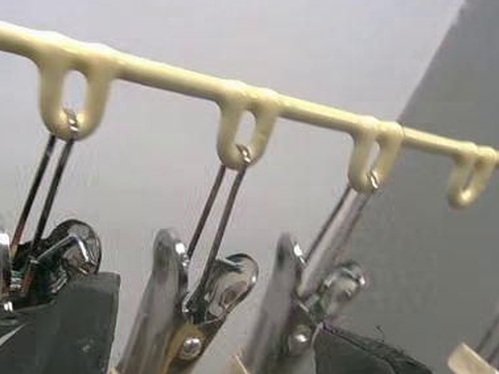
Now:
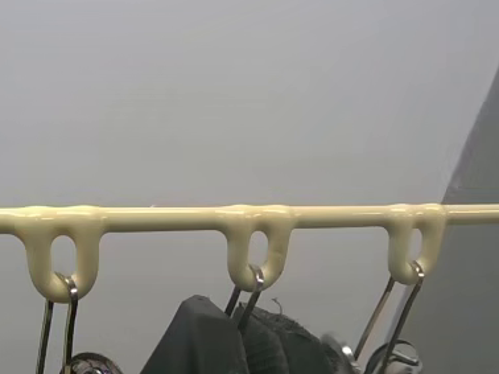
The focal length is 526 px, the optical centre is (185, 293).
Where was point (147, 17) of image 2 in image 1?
out of view
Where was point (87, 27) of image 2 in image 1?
out of view
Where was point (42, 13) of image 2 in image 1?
out of view
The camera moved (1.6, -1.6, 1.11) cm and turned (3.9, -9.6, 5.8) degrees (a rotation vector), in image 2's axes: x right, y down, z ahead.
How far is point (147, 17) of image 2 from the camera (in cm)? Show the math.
In image 1: out of view, so can't triangulate
Depth: about 53.6 cm
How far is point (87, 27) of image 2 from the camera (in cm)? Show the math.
In image 1: out of view, so can't triangulate
Depth: about 52.8 cm
